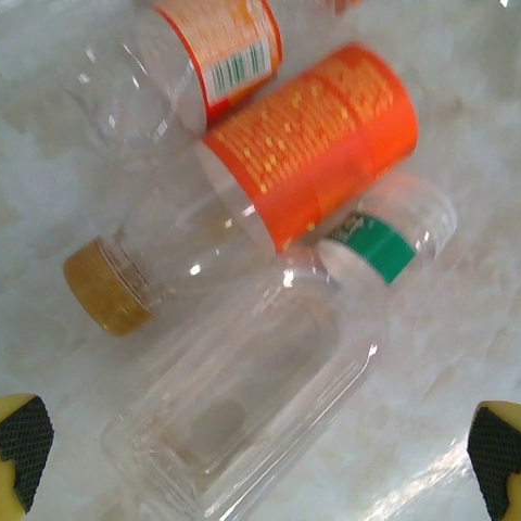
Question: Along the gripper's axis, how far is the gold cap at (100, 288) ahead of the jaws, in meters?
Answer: 0.068 m

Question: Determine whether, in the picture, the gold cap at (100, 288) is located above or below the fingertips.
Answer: Above

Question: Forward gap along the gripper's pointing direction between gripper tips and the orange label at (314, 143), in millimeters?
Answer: 92 mm

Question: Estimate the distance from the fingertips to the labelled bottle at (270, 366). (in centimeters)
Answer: 10.9 cm

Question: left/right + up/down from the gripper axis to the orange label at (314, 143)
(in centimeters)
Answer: Right 2.0 cm; up 4.3 cm

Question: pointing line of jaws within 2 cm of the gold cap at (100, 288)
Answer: Nope

